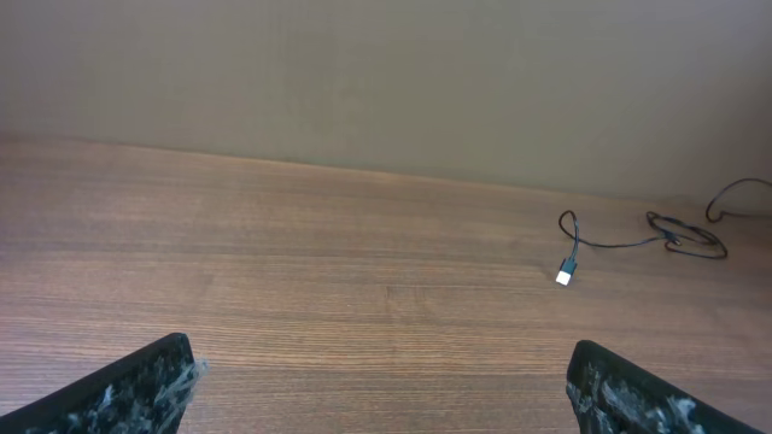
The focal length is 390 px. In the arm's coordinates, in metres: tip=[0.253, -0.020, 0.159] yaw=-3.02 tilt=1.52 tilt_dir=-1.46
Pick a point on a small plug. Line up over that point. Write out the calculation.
Small plug: at (569, 264)
Spot straight below the gripper: below the image
Error right in the image ≈ 0.238 m
Error up in the image ≈ 0.301 m
Image right, in the arm's axes = (cos(yaw), sin(yaw)) = (cos(-3.02), sin(-3.02)) = (-0.993, -0.121)
Image up, in the arm's axes = (-sin(yaw), cos(yaw)) = (0.121, -0.993)
Move = error right × image right + error up × image up = 0.238 × (-0.993, -0.121) + 0.301 × (0.121, -0.993) = (-0.200, -0.328) m
Goal = tip + move = (0.253, -0.020) + (-0.200, -0.328) = (0.053, -0.348) m
Length of the move = √((-0.200)² + (-0.328)²) = 0.384 m
Lined up already (within 0.02 m)? 0.384 ≥ 0.02, so no
